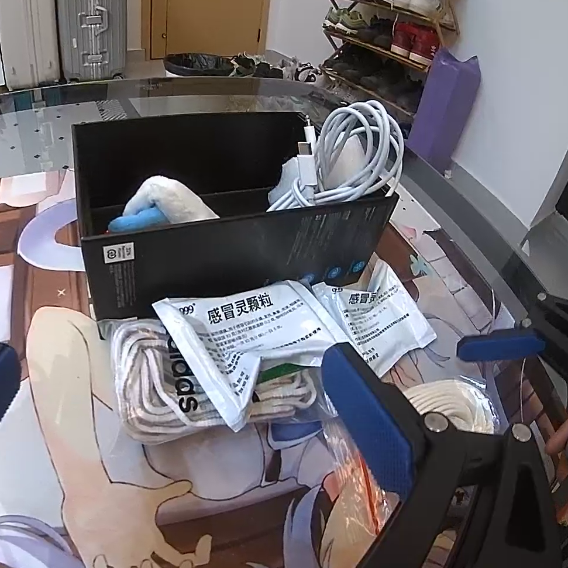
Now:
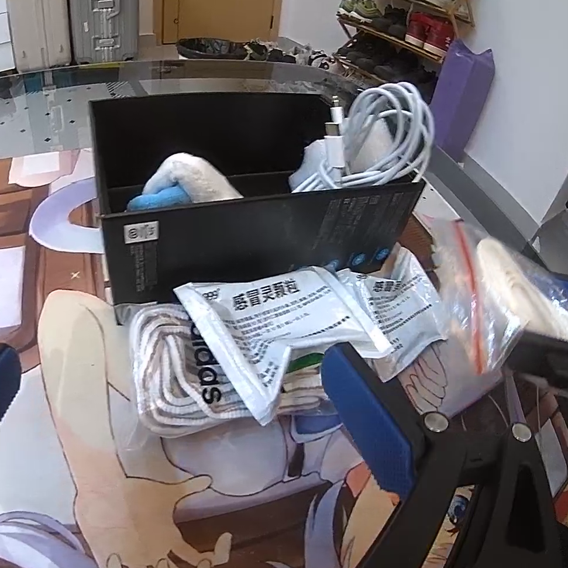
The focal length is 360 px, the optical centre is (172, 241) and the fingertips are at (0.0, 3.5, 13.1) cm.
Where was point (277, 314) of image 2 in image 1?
[251, 326]
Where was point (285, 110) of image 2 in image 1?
[263, 129]
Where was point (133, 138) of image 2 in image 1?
[114, 161]
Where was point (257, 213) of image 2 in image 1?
[230, 232]
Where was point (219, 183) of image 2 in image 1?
[194, 204]
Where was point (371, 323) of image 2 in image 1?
[344, 335]
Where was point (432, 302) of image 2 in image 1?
[409, 312]
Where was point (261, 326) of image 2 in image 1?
[235, 338]
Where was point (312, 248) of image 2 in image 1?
[286, 263]
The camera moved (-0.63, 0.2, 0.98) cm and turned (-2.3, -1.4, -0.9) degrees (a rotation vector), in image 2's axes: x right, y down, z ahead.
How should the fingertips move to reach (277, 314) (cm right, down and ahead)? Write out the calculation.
In image 1: (251, 326)
Lens distortion: small
Without the rotation = (251, 326) rotated by (2.3, 1.4, 0.9) degrees = (258, 313)
Shift in x = 258 - 277 = -19 px
Pixels from centre = 258 - 172 = 86 px
Depth = (focal length * move right - pixels from centre * move ahead) / shift = (360 * (-0.63) - 86 * 0.98) / (-19) = (-226.8 - 84.28) / (-19) = -311.08 / (-19) = 16.4 cm
Right of the camera: about 5.0 cm
Down from the camera: about 3.5 cm
From the fingertips = (right, down, depth) - fingertips = (5.0, 3.5, 16.4) - (0.0, 3.5, 13.1) = (5.0, 0.0, 3.3) cm
Would closing now pinch that exact spot? no
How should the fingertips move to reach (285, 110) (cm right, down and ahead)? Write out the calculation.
In image 1: (263, 129)
Lens distortion: too large to triangulate
Depth: about 24.5 cm
Right of the camera: about 8.4 cm
Down from the camera: about -9.7 cm
From the fingertips = (right, down, depth) - fingertips = (8.4, -9.7, 24.5) - (0.0, 3.5, 13.1) = (8.4, -13.2, 11.4) cm
Would closing now pinch that exact spot? no
